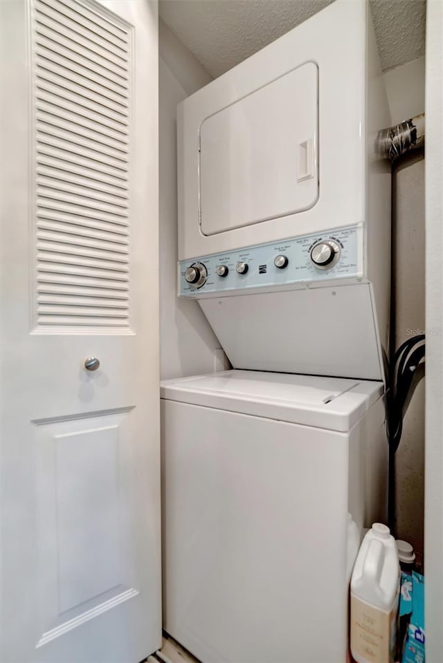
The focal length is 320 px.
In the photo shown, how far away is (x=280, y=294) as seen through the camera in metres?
1.40

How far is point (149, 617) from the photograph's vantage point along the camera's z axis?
1.28 meters

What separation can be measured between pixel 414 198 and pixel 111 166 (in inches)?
58.9

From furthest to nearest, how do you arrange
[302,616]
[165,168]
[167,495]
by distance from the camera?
[165,168] > [167,495] > [302,616]

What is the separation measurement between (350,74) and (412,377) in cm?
136

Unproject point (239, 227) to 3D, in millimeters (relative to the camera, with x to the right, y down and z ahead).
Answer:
(76, -450, 1381)

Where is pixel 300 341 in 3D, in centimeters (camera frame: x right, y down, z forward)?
(37, 5, 151)

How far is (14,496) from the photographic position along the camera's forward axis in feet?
3.14

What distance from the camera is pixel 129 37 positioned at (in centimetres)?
120

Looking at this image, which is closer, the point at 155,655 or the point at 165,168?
the point at 155,655

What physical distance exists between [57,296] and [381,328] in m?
1.30

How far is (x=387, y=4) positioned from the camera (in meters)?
1.36

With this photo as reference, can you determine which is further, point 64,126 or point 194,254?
point 194,254

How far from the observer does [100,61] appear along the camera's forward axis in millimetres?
1129

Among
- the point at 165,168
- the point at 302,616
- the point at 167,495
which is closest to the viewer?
the point at 302,616

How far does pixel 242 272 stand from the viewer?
1.37 metres

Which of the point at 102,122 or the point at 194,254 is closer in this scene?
the point at 102,122

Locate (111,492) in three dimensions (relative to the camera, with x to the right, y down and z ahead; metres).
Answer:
(-0.40, 0.59, 1.17)

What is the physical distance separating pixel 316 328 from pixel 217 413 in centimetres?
59

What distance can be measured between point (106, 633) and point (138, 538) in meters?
0.30

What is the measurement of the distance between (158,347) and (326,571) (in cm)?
93

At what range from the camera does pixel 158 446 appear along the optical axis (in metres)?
1.32

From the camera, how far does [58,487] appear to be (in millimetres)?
1047
